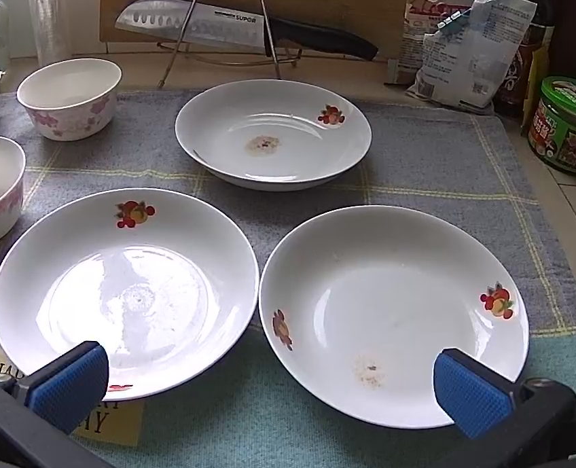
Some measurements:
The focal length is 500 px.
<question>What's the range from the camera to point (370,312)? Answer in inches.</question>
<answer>13.4 inches</answer>
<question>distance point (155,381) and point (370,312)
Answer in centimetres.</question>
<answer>15.1 centimetres</answer>
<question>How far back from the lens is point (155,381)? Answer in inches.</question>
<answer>10.9 inches</answer>
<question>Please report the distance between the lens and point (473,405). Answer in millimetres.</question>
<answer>107 millimetres</answer>
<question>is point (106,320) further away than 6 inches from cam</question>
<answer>Yes</answer>
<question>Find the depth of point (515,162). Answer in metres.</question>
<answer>0.495 metres</answer>
